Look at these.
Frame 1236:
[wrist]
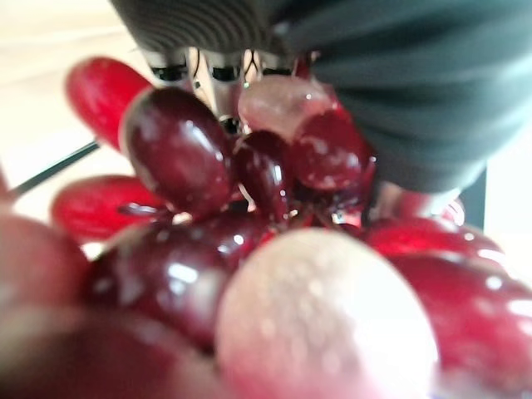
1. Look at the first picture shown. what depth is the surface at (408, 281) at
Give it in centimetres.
7.9 cm
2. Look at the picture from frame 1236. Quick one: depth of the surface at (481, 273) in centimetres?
7.6 cm
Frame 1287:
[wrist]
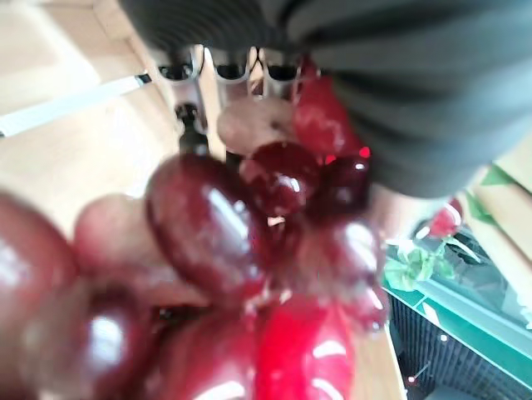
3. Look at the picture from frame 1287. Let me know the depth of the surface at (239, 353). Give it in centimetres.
6.8 cm
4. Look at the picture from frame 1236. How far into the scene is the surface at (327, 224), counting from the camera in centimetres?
10.0 cm
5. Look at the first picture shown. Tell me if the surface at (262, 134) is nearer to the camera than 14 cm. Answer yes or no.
Yes
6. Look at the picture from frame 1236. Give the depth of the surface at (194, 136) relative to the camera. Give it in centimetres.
8.7 cm
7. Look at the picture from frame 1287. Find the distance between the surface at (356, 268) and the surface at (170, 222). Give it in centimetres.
5.4 cm
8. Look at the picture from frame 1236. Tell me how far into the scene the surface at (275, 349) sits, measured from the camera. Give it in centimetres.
6.6 cm
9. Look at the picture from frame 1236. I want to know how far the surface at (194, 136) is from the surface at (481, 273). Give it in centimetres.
9.8 cm
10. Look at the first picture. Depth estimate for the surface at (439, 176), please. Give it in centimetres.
7.3 cm
